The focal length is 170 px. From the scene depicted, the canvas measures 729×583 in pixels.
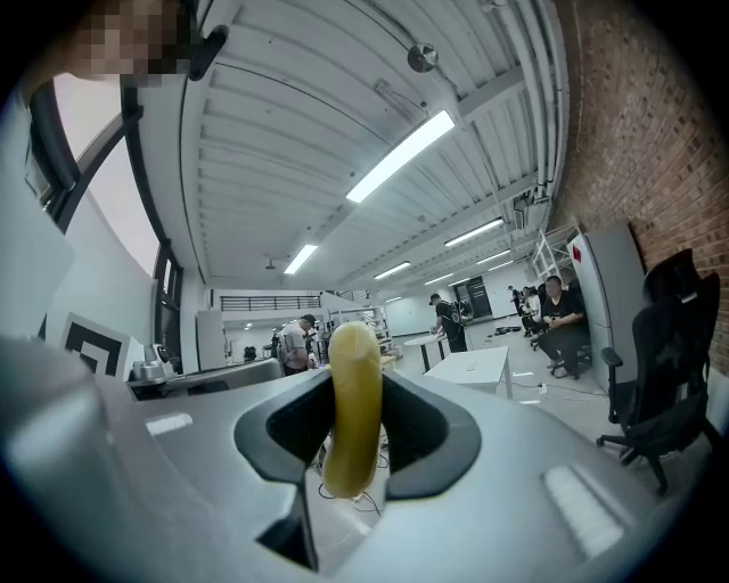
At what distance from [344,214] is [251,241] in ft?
4.932

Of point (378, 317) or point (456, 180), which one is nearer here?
point (456, 180)

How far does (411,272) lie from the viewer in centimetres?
490.5

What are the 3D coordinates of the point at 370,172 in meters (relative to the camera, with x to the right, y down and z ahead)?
(0.063, -0.940, 1.254)

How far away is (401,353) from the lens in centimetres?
492.7

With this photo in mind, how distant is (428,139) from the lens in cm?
98.2

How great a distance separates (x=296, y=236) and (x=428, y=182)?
6.595ft

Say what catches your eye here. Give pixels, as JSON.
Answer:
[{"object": "soap", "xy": [351, 411]}]

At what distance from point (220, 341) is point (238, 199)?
2.145 meters

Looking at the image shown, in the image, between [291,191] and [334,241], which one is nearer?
[291,191]

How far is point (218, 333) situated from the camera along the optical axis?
2.202m

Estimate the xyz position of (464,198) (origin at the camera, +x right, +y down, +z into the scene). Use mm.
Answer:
(1585, -1388, 2291)

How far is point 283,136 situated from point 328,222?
1319mm

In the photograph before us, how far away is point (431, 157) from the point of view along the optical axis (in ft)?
4.979

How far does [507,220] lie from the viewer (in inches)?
122.60

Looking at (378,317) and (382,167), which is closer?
(382,167)

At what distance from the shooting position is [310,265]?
364.4cm

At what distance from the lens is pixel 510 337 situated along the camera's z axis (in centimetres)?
343.6
